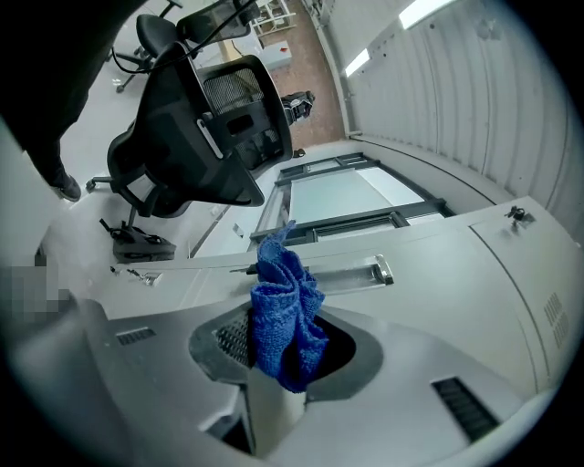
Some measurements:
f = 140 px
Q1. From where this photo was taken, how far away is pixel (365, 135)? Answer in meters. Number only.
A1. 2.84

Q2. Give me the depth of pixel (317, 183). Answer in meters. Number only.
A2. 2.31

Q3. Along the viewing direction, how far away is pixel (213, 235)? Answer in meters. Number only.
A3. 1.19

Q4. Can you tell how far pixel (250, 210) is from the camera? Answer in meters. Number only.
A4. 1.59

